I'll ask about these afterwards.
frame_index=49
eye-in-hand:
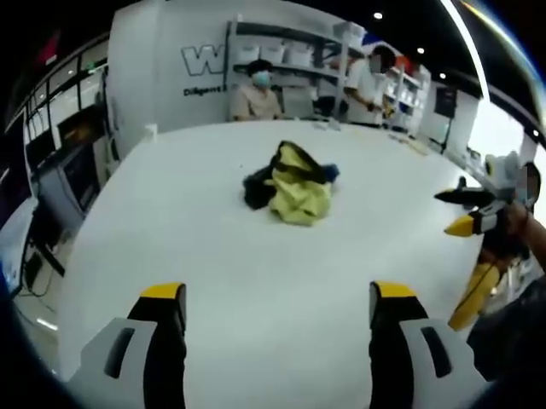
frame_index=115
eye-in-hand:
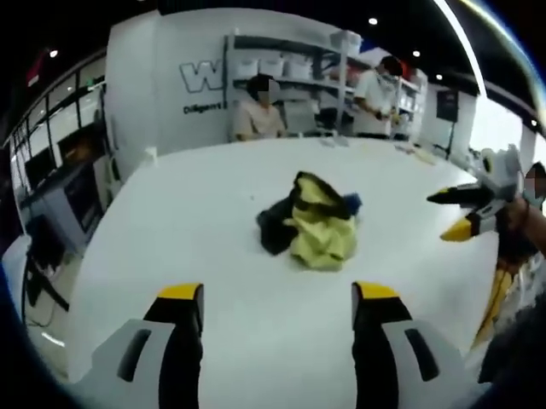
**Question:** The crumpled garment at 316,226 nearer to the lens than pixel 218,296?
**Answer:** No.

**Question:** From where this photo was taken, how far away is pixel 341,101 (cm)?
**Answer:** 210.1 cm.

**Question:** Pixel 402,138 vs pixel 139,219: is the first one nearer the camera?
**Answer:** No.

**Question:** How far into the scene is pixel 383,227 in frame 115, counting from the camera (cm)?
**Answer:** 38.1 cm.

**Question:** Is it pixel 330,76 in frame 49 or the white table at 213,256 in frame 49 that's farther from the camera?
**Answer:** Pixel 330,76 in frame 49.

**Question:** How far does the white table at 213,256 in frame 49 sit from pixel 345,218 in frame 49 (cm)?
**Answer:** 27.2 cm.

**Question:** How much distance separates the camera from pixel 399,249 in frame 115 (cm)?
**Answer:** 32.0 cm.

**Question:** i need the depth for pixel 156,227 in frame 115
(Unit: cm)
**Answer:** 36.3 cm.

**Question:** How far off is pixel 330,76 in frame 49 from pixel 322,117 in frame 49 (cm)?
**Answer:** 103.7 cm.

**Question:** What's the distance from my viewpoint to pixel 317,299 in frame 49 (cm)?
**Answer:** 22.7 cm.

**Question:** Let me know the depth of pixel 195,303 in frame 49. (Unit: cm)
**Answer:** 20.6 cm.

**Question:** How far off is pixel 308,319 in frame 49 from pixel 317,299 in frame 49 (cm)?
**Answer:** 3.5 cm.

